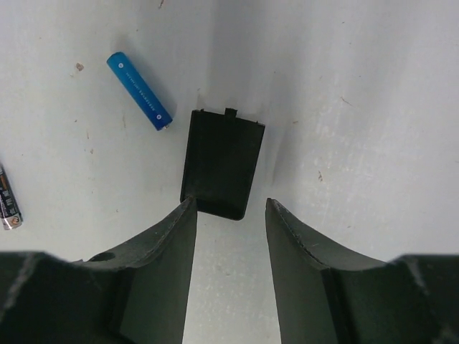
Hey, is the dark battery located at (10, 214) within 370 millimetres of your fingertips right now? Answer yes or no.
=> yes
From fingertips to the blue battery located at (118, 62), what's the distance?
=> 9.2 centimetres
